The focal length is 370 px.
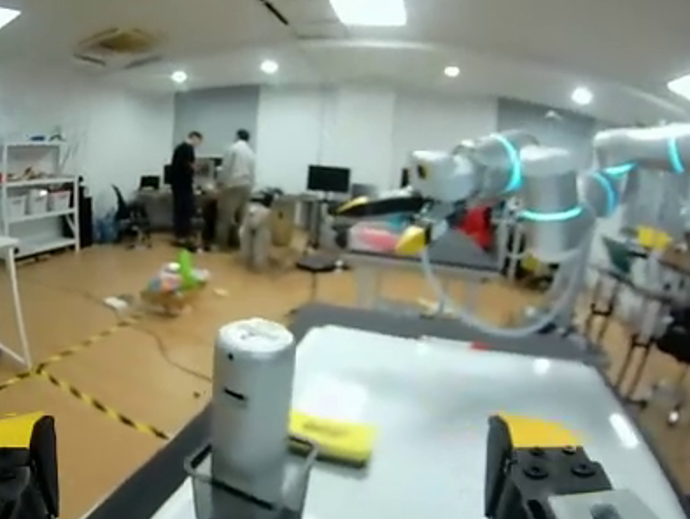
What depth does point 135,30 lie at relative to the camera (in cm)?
283.8

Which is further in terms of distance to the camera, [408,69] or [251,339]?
[408,69]

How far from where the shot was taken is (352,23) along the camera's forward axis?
309.4cm

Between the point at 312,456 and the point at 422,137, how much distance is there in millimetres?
5208

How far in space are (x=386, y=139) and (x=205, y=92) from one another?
113.92 inches

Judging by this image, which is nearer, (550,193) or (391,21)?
(550,193)

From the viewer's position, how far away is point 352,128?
5.115m

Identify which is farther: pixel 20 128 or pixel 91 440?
pixel 20 128

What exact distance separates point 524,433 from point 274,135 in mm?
5592

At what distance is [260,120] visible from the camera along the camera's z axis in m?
5.191

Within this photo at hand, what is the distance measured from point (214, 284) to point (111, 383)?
6.047ft

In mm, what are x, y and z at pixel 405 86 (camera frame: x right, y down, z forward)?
(942, -2434, 4864)

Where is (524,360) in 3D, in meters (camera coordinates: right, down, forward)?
(0.360, 0.192, 0.653)

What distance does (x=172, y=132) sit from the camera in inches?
215.53

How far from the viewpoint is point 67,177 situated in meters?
3.696

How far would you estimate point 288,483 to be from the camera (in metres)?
0.218

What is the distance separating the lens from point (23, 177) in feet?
10.021
